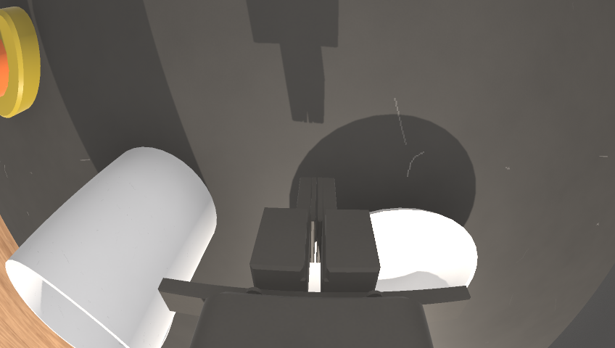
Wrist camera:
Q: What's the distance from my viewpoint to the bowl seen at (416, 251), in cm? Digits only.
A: 18.3
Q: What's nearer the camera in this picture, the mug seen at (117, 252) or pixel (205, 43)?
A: mug seen at (117, 252)
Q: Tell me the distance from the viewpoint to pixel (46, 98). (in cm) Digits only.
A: 15.2
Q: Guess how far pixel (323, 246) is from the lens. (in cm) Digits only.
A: 9.4
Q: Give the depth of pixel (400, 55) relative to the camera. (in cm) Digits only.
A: 12.8
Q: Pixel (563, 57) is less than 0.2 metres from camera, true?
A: yes
